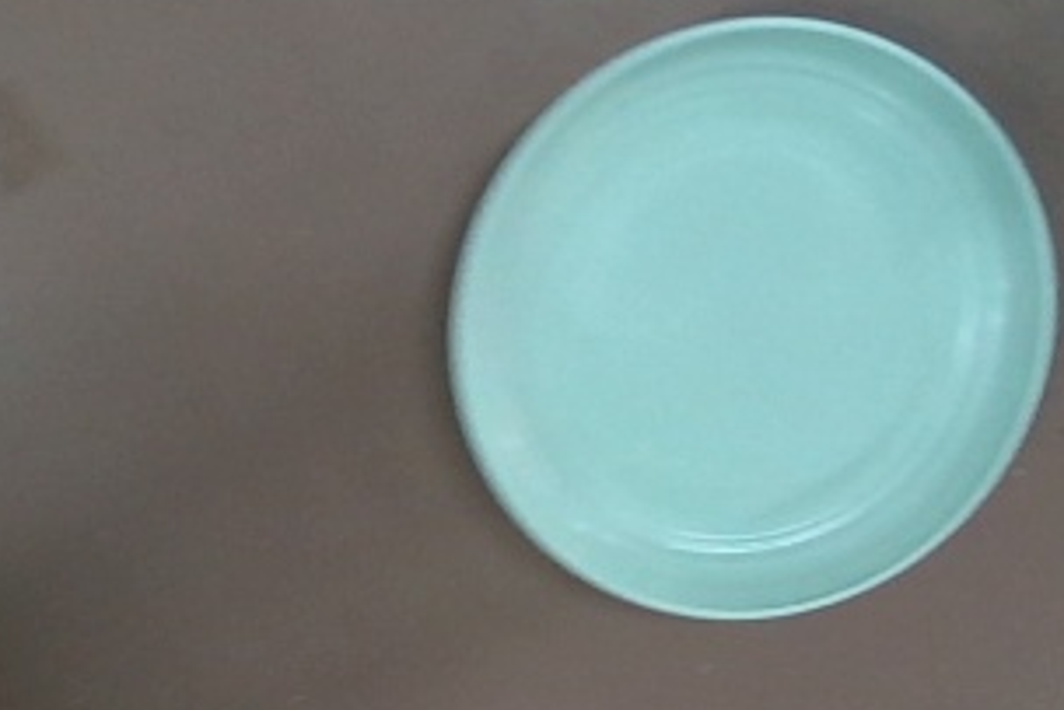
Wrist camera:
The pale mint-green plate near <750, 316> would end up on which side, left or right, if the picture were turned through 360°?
right

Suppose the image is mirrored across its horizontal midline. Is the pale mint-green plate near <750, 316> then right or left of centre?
right

